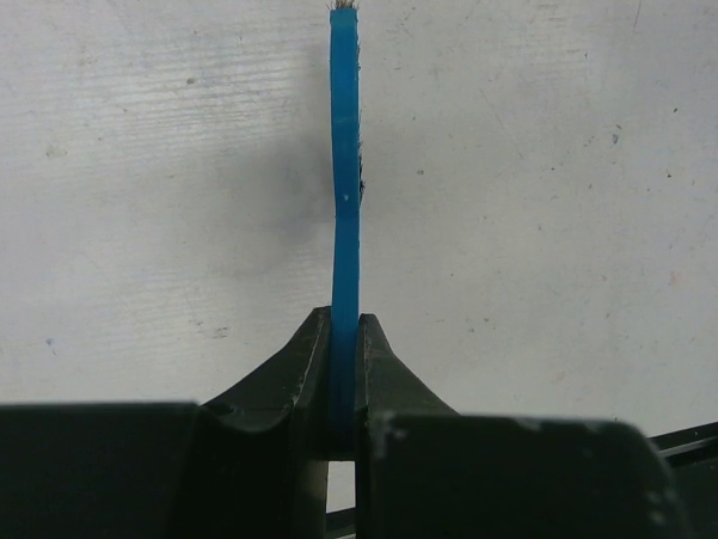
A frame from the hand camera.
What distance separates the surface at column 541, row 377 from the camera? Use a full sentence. The surface at column 541, row 377 sits 31.3 cm from the camera.
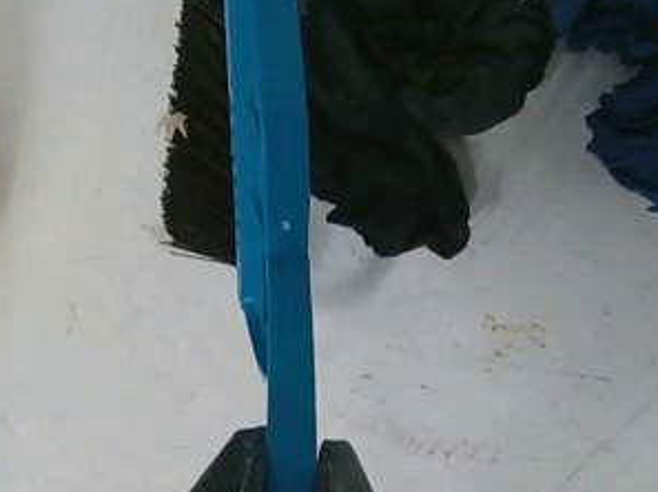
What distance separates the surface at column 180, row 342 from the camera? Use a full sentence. The surface at column 180, row 342 sits 26.4 cm from the camera.
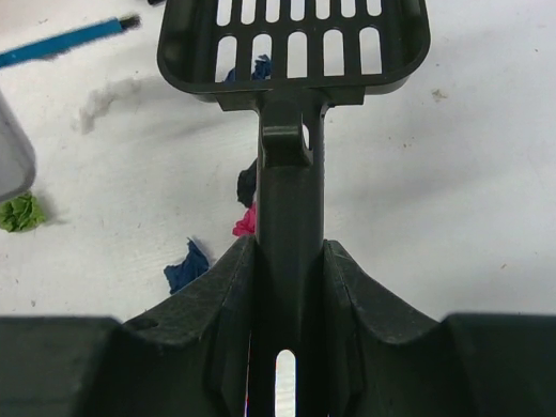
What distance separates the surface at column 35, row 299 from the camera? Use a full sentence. The surface at column 35, row 299 sits 38.7 cm from the camera.
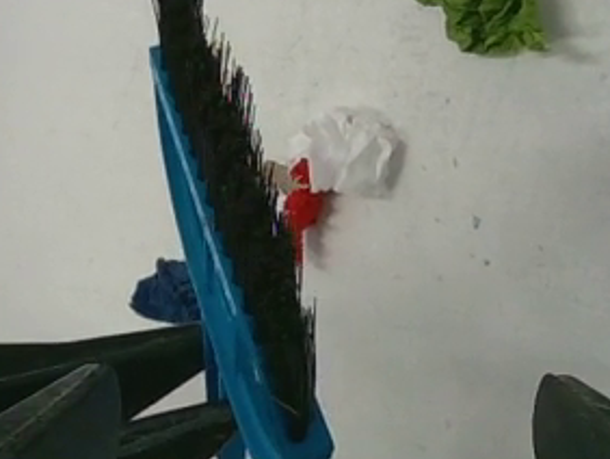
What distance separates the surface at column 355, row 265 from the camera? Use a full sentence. The surface at column 355, row 265 sits 40.0 cm from the camera.
